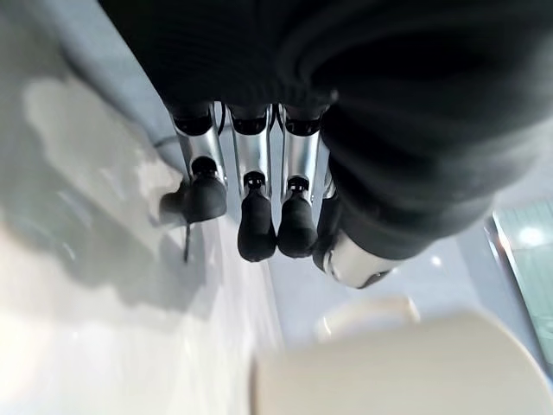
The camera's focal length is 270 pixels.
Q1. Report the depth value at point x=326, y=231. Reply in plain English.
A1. Roughly 11.6 centimeters from the viewpoint.

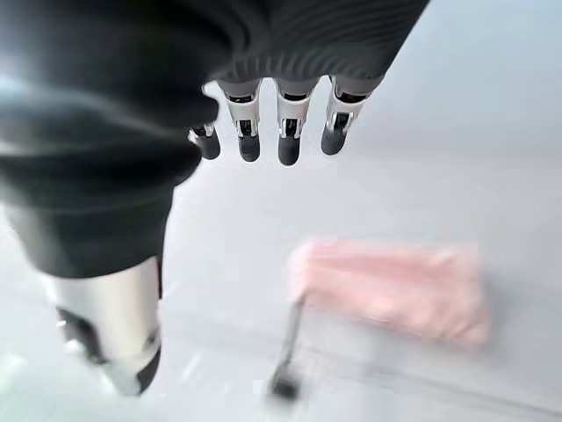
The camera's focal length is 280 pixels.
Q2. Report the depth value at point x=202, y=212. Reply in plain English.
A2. Roughly 97.4 centimeters from the viewpoint.

